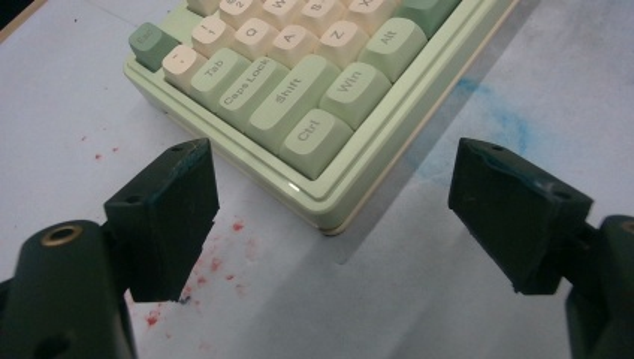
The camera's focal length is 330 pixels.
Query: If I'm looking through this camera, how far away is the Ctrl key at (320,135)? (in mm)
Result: 109 millimetres
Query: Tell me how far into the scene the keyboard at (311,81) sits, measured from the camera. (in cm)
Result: 11.9 centimetres
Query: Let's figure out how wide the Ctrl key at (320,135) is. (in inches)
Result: 0.9 inches
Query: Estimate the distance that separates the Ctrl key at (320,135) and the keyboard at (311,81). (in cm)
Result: 2.4 centimetres
